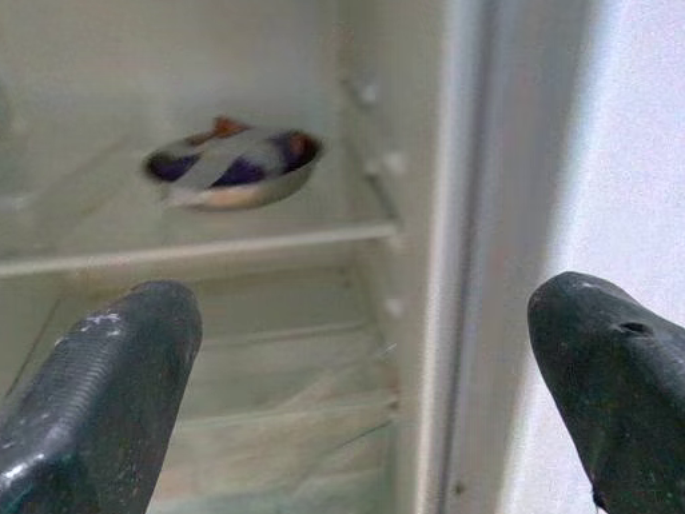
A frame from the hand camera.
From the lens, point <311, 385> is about 52.5 cm away.
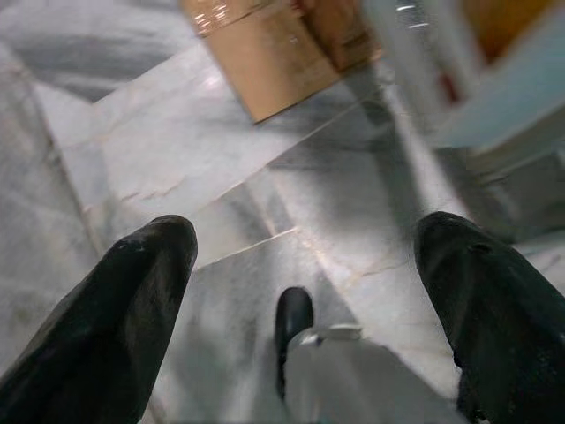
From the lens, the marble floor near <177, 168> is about 71.5 cm away.
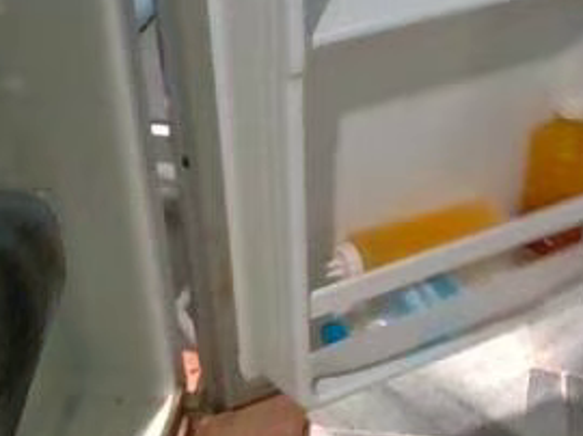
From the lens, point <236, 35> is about 63.4 cm away.
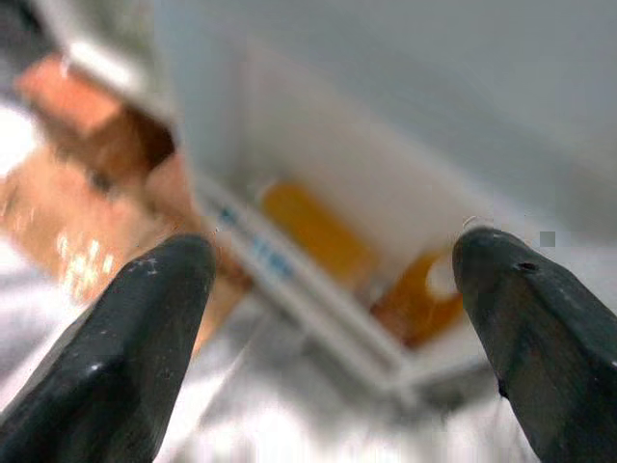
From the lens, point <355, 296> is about 42.9 cm away.
